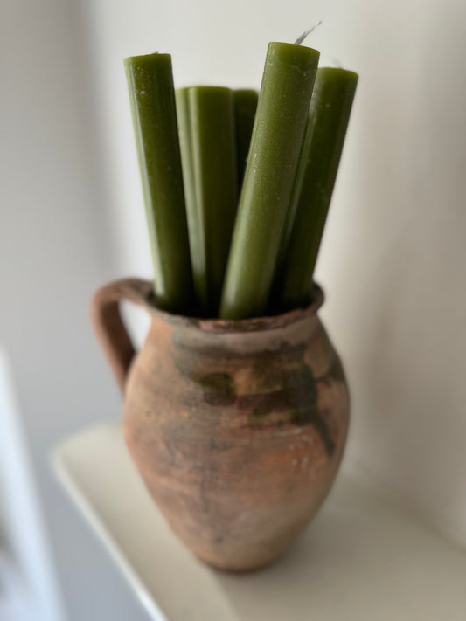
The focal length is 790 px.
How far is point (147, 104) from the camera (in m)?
0.401
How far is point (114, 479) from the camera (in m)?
0.593
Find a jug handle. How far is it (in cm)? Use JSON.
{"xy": [114, 322], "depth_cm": 52.7}
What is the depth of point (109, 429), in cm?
66.8
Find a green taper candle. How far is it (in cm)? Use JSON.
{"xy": [267, 179], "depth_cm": 39.2}
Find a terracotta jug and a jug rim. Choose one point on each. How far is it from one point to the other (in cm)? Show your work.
Terracotta jug: pixel (228, 423), depth ≈ 42.1 cm
Jug rim: pixel (240, 322), depth ≈ 41.3 cm
Offset in the image plane ≈ 5.4 cm
Depth offset = 42.1 - 41.3 = 0.8 cm
Straight-line distance = sqrt(offset in the image plane^2 + depth offset^2) = sqrt(5.4^2 + 0.8^2) = 5.5 cm
